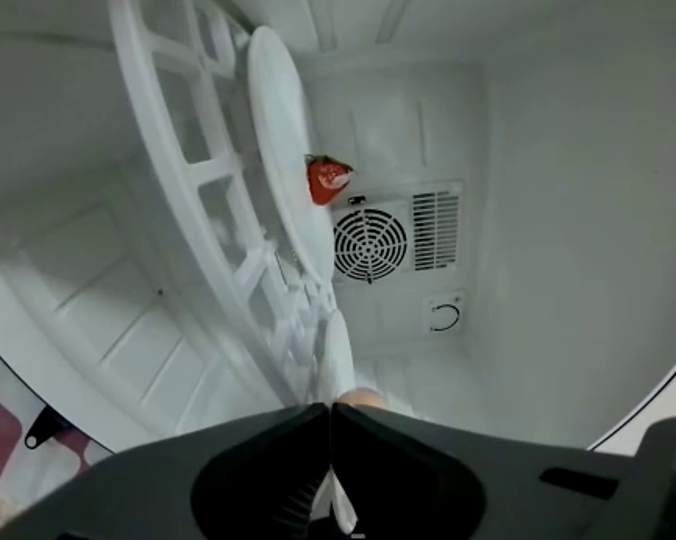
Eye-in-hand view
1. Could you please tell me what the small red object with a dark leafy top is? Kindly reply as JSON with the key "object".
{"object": "strawberry"}
2. Tell me the distance between the round fan grille seen at (x=370, y=242) and the spot at pixel (x=534, y=375). Measure in meters. Leave out the unit.
0.200
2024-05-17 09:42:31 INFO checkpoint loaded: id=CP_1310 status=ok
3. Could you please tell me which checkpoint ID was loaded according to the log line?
The loaded checkpoint ID is CP_1310.
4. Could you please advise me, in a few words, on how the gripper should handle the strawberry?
Grip it gently to avoid bruising.
5. does the camera sit more than 0.18 m from the spot at pixel (x=256, y=242)
no
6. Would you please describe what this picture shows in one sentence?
A dark gripper points into a white, fridge-like compartment with a white rack, a white plate-like disc, a strawberry and a vented back wall.
